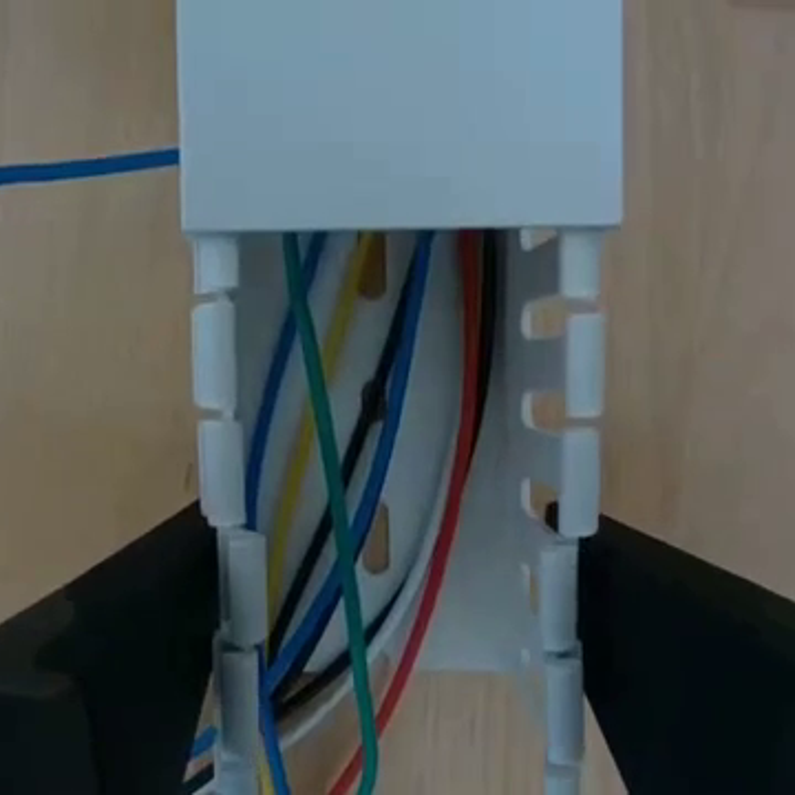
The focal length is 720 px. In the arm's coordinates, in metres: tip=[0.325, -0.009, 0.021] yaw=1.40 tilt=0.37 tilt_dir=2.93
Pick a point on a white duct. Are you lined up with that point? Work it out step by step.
White duct: at (403, 115)
Spot straight below the gripper: (381, 516)
Gap right in the picture ≈ -0.002 m
Gap up in the picture ≈ 0.051 m
Picture right, in the arm's axes = (cos(yaw), sin(yaw)) = (cos(1.40), sin(1.40)) = (0.170, 0.985)
Picture up, in the arm's axes = (-sin(yaw), cos(yaw)) = (-0.985, 0.170)
Move = gap right * picture right + gap up * picture up = -0.002 * (0.170, 0.985) + 0.051 * (-0.985, 0.170) = (-0.051, 0.007) m
New position = tip + move = (0.325, -0.009) + (-0.051, 0.007) = (0.274, -0.002) m
Distance to move = sqrt((-0.051)^2 + 0.007^2) = 0.051 m
Lined up (within 0.02 m)? 0.051 >= 0.02, so no
